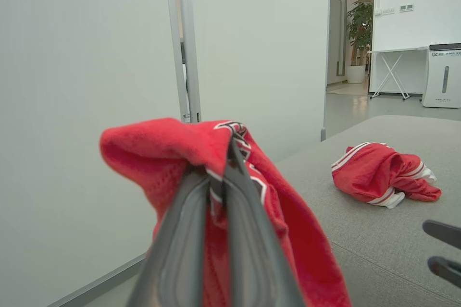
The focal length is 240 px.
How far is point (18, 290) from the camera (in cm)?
53.8
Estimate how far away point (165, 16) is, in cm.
68.0
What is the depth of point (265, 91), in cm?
100.0
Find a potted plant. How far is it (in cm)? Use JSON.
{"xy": [361, 18], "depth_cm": 399.7}
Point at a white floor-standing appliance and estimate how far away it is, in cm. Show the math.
Location: (446, 74)
Endpoints: (441, 107), (449, 43)
Apparent size = √((449 - 441)² + (107 - 43)²) = 64 px
Physical size ≈ 65.0 cm
Distance from the camera = focal length × physical size / apparent size = 240 × 65.0 / 64 = 243.8 cm
